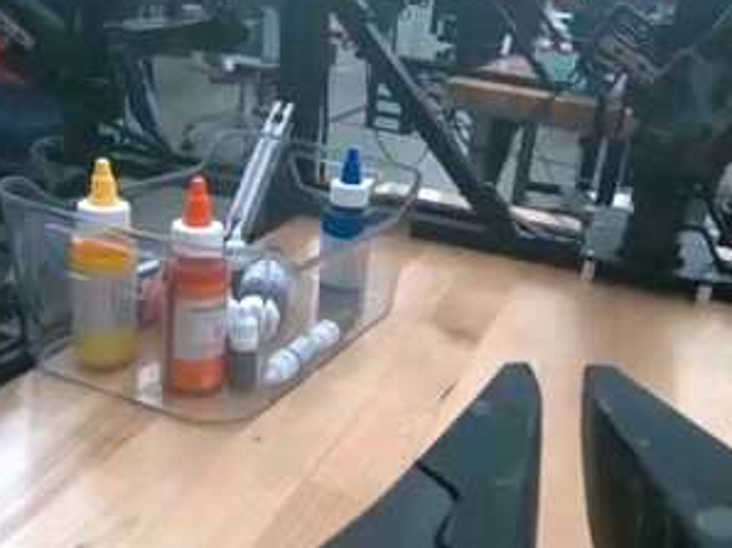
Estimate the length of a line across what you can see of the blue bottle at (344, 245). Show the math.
Actual size ≈ 12.3 cm
Opposite edges: (340, 325), (350, 151)
Size in pixels = √((350 − 340)² + (325 − 151)²) = 174 px
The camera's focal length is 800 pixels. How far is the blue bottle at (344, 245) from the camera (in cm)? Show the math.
Distance = focal length × actual size ÷ size in pixels = 800 × 12.3 ÷ 174 = 56.6 cm
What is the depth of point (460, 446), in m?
0.082
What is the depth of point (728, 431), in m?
0.506
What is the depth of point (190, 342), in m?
0.439
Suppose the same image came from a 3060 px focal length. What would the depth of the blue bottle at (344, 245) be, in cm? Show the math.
Distance = focal length × actual size ÷ size in pixels = 3060 × 12.3 ÷ 174 = 216.3 cm
